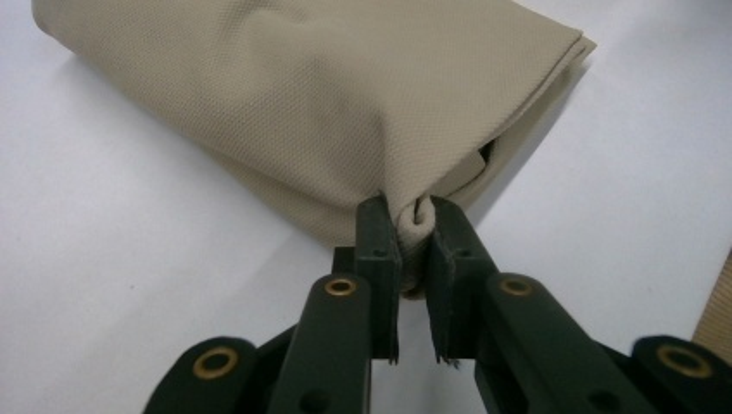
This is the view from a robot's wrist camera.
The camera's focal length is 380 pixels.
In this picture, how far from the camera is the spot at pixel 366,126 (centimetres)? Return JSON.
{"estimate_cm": 9.5}
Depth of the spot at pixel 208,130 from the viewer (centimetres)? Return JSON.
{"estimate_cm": 10.5}
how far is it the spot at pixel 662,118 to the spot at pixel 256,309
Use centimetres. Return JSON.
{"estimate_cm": 17.4}
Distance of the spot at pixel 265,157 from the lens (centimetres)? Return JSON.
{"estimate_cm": 10.2}
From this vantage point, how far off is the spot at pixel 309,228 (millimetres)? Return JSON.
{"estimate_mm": 120}
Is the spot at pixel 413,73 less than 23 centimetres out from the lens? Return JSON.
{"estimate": true}
